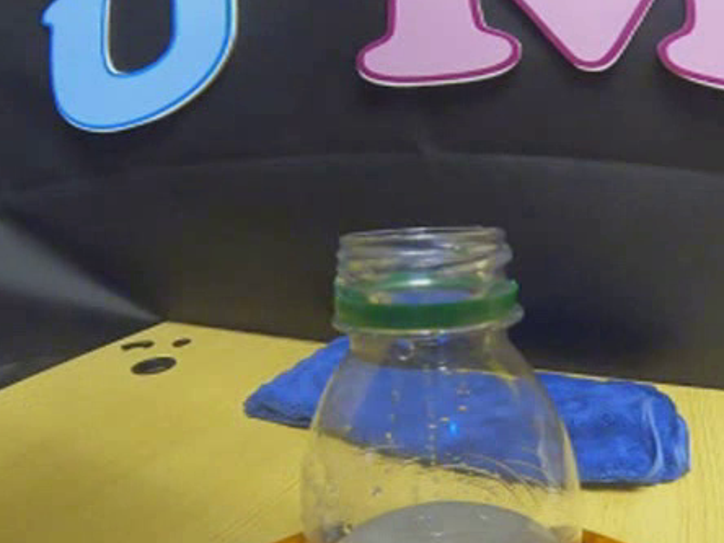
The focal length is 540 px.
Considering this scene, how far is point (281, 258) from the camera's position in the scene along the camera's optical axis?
20.64 inches

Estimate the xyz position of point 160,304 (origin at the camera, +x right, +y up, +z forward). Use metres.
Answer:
(-0.261, -0.039, 0.636)

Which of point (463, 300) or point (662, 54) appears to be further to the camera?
point (662, 54)

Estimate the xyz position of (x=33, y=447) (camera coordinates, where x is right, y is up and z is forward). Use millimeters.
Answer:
(-299, -156, 368)

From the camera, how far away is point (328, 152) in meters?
0.450

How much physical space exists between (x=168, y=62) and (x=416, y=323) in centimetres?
48.2

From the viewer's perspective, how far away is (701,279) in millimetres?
360

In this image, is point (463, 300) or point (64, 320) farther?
point (64, 320)

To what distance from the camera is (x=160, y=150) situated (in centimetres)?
50.8

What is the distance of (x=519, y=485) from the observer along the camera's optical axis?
86 mm

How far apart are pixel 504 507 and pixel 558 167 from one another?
13.67 inches

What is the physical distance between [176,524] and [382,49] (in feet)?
1.370

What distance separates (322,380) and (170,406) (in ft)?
0.504

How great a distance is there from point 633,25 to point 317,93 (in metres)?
0.263

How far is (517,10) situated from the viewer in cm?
33.7

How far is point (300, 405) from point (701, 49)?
43.3cm

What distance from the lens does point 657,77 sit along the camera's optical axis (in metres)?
0.313

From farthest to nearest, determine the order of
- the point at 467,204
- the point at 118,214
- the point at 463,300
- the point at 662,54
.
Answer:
the point at 118,214, the point at 467,204, the point at 662,54, the point at 463,300

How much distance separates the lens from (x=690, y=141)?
0.320 metres

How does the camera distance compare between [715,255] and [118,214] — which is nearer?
[715,255]

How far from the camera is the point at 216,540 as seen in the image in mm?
263

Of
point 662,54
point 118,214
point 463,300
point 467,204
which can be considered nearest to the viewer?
point 463,300

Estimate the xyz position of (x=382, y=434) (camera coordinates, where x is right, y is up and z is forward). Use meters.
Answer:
(0.003, -0.033, 0.090)
